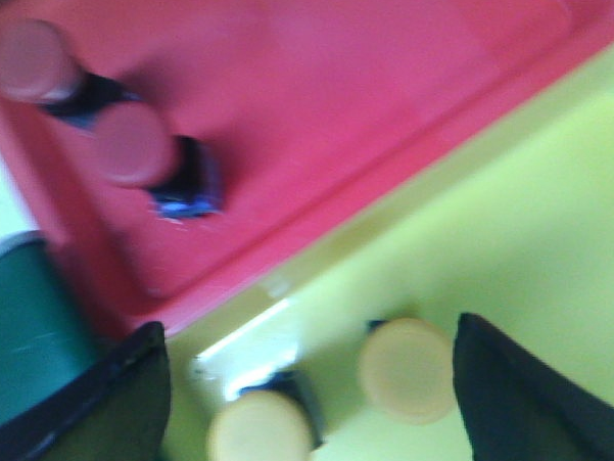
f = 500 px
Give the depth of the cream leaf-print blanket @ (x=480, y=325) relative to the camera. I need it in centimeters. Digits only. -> not found
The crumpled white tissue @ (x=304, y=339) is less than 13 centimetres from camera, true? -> crumpled white tissue not visible
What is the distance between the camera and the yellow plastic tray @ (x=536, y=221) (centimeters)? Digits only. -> 26.5
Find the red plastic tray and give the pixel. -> (x=342, y=108)
